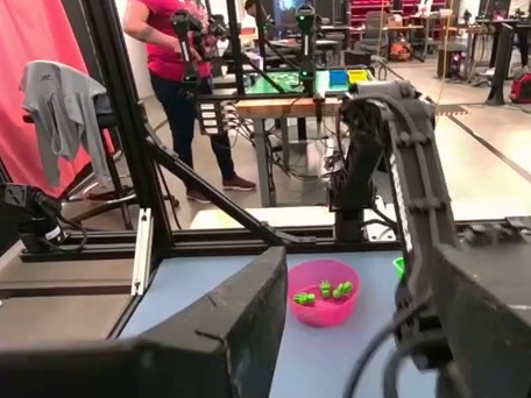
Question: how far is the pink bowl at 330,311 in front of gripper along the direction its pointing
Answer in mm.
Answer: around 350 mm

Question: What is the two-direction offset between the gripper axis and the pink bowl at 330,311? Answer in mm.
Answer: right: 1 mm, down: 273 mm

